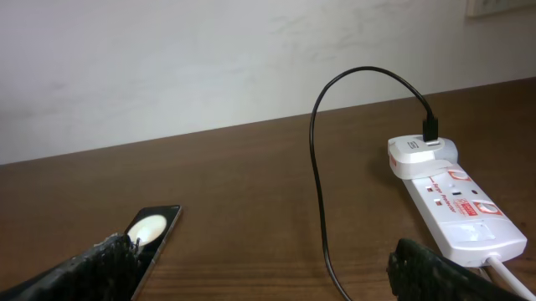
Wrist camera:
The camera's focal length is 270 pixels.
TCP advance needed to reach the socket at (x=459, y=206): 0.154 meters.
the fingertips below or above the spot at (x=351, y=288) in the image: Above.
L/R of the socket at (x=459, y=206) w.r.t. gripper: Right.
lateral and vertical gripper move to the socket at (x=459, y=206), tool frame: Right by 0.195 meters, down by 0.094 meters.
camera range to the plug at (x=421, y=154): 0.311 meters.
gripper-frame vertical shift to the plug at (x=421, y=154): Down by 0.063 meters.
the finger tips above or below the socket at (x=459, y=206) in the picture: Below.
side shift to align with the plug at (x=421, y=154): Right by 0.178 meters.
